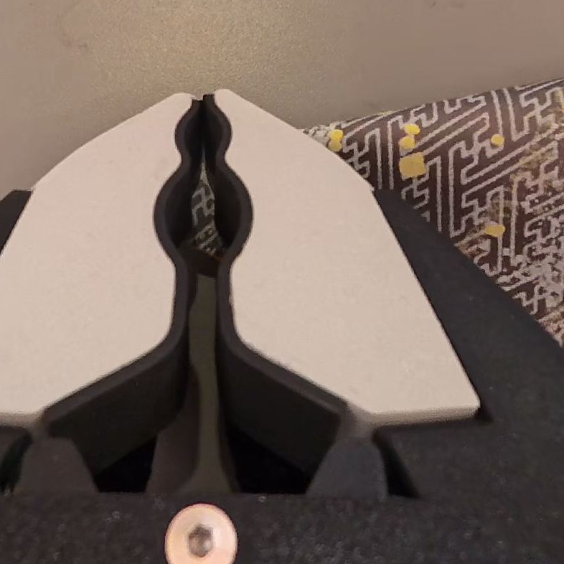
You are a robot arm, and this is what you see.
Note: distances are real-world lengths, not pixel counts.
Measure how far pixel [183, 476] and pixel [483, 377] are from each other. ~8.8 cm
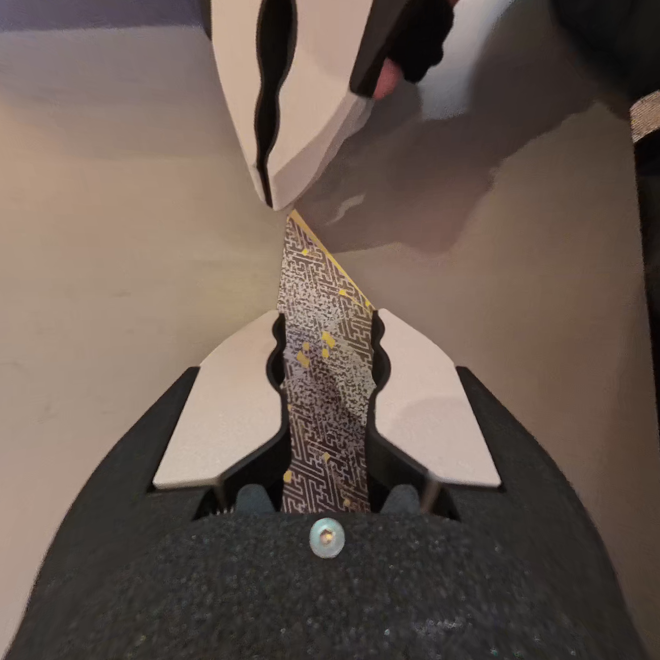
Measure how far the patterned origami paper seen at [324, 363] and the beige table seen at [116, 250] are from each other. ~13.8 cm
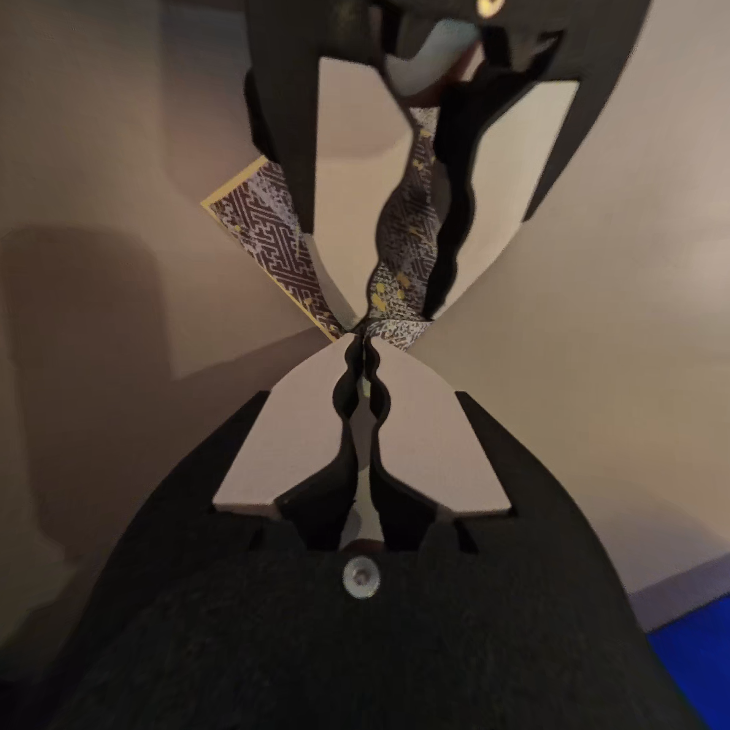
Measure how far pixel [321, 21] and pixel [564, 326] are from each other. ~18.2 cm
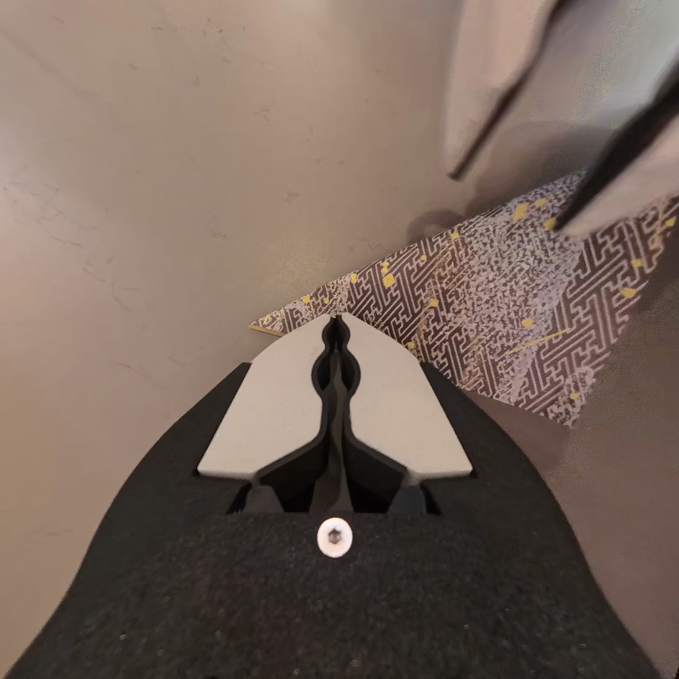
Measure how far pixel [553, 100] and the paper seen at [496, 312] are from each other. ~16.2 cm
